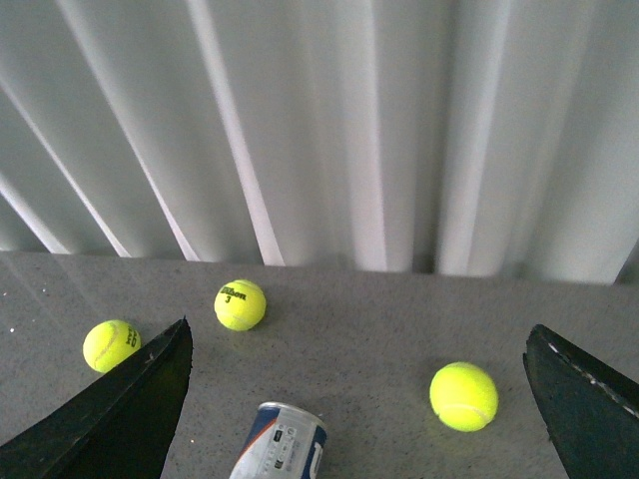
Along the direction of approach, how far does the can lie ahead of the tips? Still 145 mm.
Would moving the gripper 120 mm in its pointing direction leave it still before the ball at (464, 399)? Yes or no? Yes
The can, relative to the gripper: left side or right side? It's left for the can.
How far do I need to slide sideways to line up with the ball at (464, 399)? Should be 135 mm to the right.
How far up or down in the gripper frame must the TCP shift to be aligned with the ball at (464, 399)? 260 mm down.
